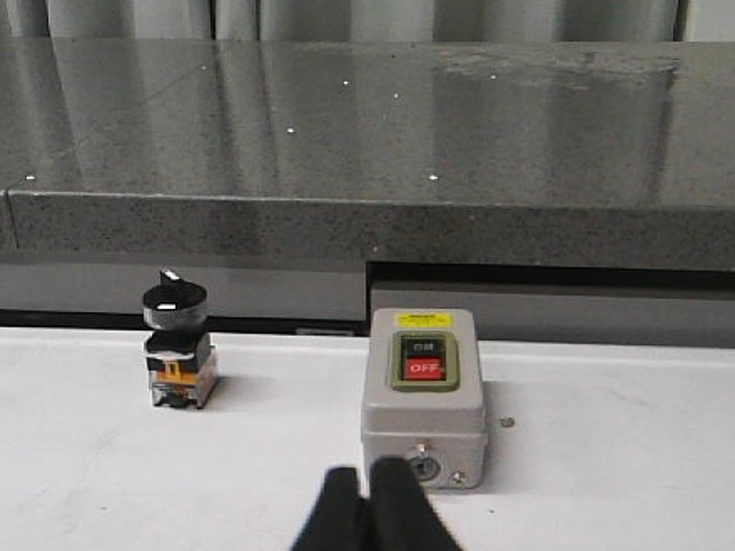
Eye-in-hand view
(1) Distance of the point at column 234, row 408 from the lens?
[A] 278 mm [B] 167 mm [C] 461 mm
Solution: C
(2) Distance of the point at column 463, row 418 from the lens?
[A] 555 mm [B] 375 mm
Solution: B
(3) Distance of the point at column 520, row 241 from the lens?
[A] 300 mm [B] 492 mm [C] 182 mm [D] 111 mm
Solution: B
